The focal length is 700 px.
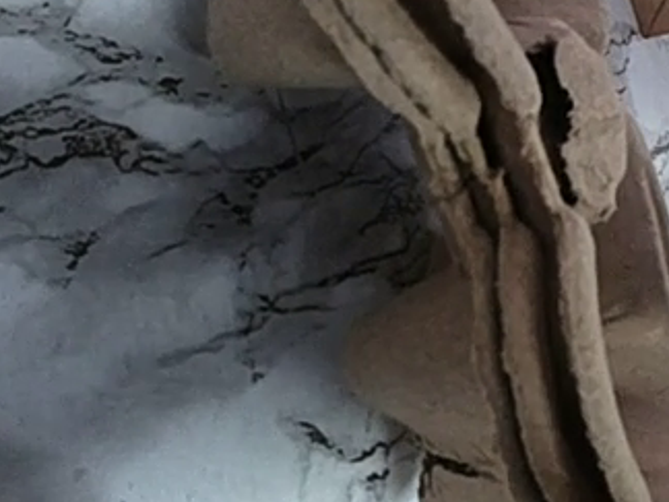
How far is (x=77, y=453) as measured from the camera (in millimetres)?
115

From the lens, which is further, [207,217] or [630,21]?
[630,21]

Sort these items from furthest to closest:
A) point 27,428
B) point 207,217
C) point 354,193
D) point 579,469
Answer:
point 354,193 → point 207,217 → point 27,428 → point 579,469

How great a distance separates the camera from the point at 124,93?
12.5 centimetres

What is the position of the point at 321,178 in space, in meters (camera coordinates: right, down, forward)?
(-0.003, -0.016, 0.153)

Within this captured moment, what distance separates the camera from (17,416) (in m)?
0.109

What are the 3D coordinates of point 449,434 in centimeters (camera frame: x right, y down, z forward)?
(2.2, 3.6, 13.2)

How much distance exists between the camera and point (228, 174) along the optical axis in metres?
0.138

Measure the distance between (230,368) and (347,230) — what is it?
0.042 metres

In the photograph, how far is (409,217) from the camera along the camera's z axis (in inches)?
6.62

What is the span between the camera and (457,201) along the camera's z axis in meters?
0.096

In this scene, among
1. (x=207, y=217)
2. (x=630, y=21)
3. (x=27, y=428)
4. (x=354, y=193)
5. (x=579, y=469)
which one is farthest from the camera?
(x=630, y=21)

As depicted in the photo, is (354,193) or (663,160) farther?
(663,160)

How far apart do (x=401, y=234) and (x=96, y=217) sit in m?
0.075

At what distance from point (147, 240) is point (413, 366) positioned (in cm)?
5.5

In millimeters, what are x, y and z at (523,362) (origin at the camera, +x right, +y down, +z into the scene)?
(25, 15, 89)

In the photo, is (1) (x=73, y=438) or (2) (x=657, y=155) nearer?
(1) (x=73, y=438)

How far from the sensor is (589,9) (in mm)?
134

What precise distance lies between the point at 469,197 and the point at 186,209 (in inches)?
2.38

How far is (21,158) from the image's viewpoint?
4.42 inches

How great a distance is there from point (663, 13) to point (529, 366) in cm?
21.8

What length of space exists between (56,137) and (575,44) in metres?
0.088

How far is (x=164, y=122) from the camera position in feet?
0.425
